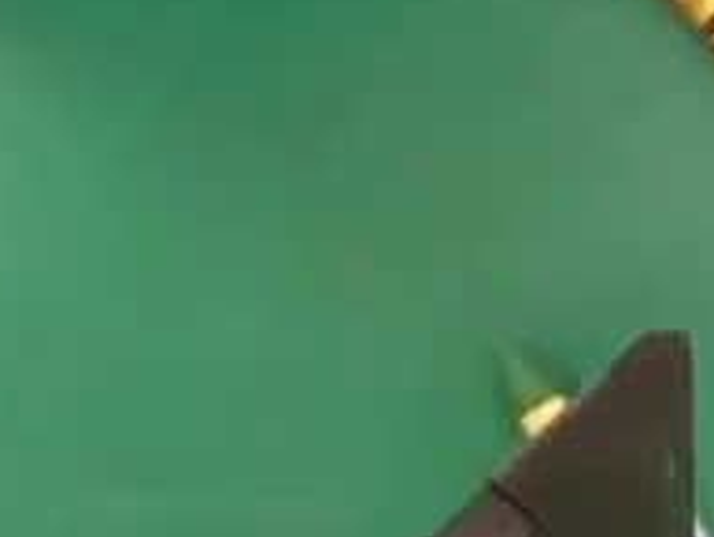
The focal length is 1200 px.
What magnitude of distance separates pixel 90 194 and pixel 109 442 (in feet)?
0.149

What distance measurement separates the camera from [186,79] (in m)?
0.237

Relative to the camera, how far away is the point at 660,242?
0.212m

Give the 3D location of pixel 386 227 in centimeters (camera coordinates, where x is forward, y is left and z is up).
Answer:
(22.6, -0.6, 0.8)

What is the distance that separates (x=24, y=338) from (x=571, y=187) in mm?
104

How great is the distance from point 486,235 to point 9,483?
0.098m

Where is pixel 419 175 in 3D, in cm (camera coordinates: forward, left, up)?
(22.4, -1.2, 1.7)

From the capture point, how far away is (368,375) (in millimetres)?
226

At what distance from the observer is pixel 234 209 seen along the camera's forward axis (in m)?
0.234

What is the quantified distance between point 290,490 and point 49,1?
10.2cm

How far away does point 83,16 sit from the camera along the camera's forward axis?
0.797 ft

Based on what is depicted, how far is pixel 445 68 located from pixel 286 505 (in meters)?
0.084

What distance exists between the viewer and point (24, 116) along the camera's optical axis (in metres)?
0.245

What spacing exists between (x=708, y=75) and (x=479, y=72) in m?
0.042

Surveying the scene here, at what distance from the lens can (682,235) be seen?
0.211 m

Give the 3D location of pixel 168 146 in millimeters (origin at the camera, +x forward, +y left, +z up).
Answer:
(238, 33, 23)

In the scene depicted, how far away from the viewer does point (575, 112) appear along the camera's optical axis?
0.710 feet

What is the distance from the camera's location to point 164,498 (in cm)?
23.6
